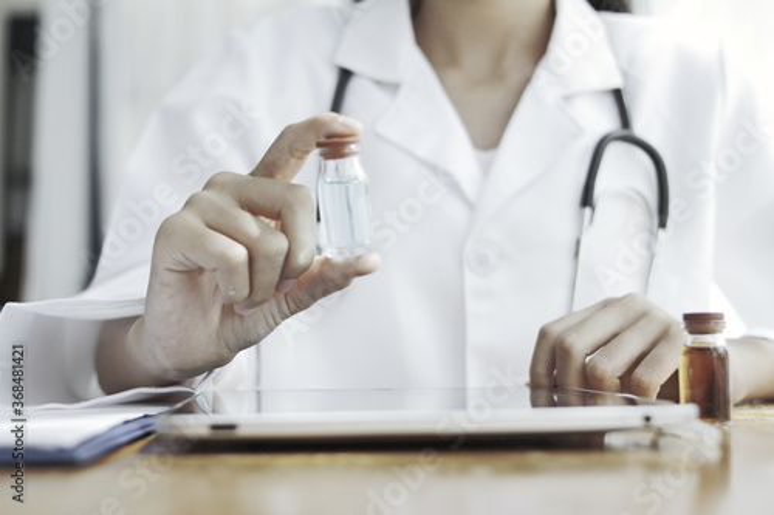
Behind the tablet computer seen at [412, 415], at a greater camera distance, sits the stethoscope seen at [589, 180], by 34 centimeters.
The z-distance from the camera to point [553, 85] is 91 centimeters.
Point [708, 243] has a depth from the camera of 89 centimeters.
